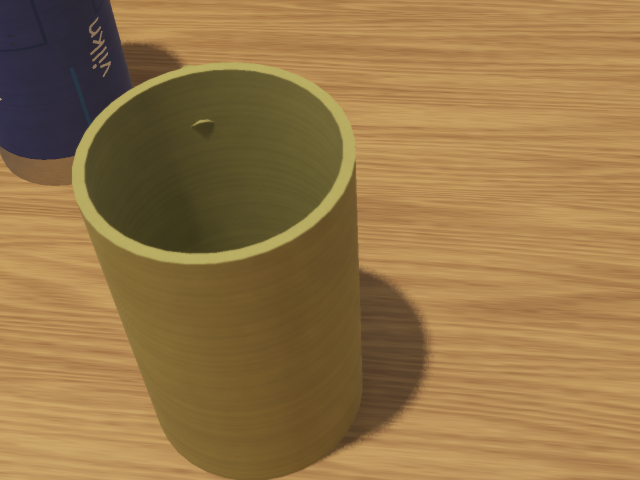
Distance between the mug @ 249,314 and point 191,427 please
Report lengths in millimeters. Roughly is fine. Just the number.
64
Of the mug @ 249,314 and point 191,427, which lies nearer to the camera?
mug @ 249,314
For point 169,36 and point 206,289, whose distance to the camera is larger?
point 169,36
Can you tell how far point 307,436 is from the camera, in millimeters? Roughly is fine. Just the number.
276
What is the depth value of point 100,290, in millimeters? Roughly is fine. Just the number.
339
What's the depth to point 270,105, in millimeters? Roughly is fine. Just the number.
254
